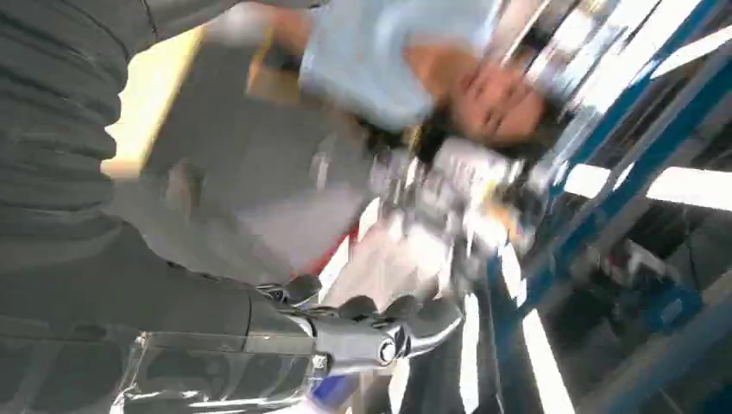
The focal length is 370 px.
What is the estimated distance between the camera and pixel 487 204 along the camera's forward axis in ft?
6.393

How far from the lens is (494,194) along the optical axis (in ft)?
6.361

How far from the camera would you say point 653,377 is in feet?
6.168
